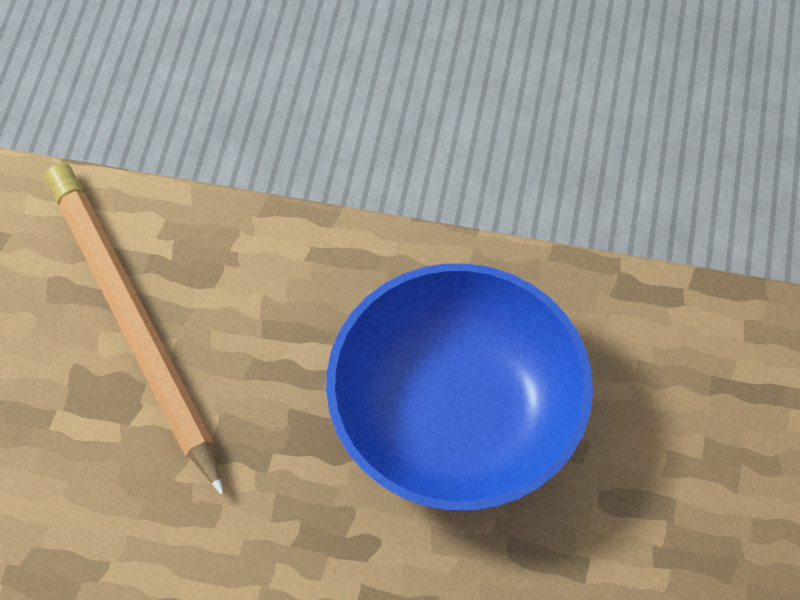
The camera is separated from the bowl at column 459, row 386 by 48.7 cm.
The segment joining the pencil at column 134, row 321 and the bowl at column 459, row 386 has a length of 11.8 cm.
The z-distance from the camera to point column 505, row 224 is 155.9 cm.
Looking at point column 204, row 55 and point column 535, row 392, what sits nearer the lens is point column 535, row 392.
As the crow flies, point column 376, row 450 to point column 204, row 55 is 126.1 cm.
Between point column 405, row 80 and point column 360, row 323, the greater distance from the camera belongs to point column 405, row 80.
